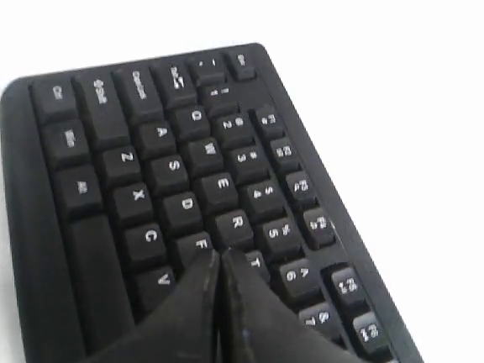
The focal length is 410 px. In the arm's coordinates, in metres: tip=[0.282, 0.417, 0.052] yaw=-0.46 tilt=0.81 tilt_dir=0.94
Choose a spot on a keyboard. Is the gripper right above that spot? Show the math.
Keyboard: at (141, 164)
Where the gripper would land: (187, 325)
Offset right in the image ≈ -0.025 m
Offset up in the image ≈ 0.067 m
Image right, in the arm's axes = (cos(yaw), sin(yaw)) = (cos(-0.46), sin(-0.46)) = (0.896, -0.444)
Image up, in the arm's axes = (-sin(yaw), cos(yaw)) = (0.444, 0.896)
Move = offset right × image right + offset up × image up = -0.025 × (0.896, -0.444) + 0.067 × (0.444, 0.896) = (0.007, 0.071) m
New position = tip + move = (0.282, 0.417) + (0.007, 0.071) = (0.289, 0.488) m
Distance to move = √(0.007² + 0.071²) = 0.071 m
Lined up (within 0.02 m)? 0.071 ≥ 0.02, so no
